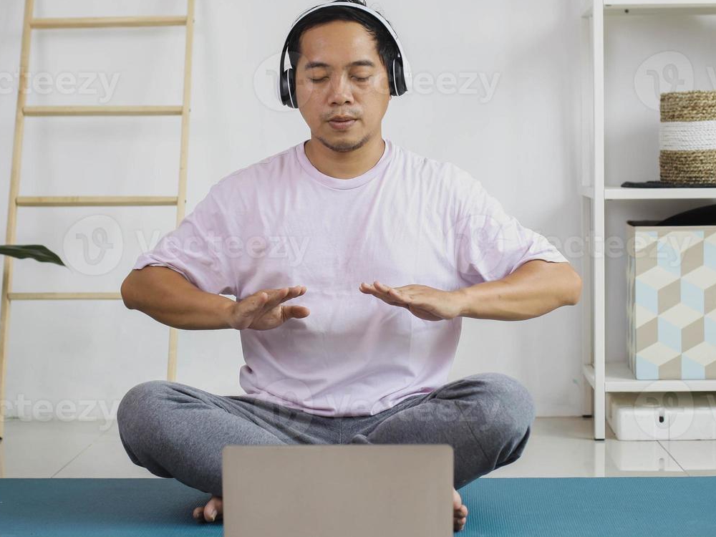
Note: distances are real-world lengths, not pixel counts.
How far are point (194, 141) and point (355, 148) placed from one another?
47.6 inches

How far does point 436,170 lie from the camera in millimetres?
2270

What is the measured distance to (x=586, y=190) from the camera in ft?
10.3

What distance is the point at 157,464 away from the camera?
208cm

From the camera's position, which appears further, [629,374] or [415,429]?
[629,374]

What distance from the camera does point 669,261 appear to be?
2991 millimetres

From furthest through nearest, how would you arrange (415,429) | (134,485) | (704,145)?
(704,145) → (134,485) → (415,429)

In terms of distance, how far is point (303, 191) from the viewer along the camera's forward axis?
2238 millimetres

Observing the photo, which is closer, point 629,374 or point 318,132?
point 318,132

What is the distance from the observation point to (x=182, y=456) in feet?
6.66

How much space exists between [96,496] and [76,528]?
0.86 feet

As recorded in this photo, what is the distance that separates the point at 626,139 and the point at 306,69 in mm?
1451

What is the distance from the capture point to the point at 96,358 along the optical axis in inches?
131

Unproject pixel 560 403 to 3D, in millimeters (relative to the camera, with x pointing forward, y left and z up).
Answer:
(3326, -607, -405)

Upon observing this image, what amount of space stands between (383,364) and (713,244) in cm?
124

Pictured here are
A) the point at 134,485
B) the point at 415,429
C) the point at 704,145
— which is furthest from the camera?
the point at 704,145

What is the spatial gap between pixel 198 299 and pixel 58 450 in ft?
3.46

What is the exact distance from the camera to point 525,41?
325 cm

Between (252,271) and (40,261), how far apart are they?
1.10 m

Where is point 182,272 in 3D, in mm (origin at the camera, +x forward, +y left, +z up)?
(2192, 351, -8)

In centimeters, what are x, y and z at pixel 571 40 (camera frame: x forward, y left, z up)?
(325, -62, 67)

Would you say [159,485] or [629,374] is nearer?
[159,485]

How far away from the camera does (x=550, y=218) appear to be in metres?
3.29
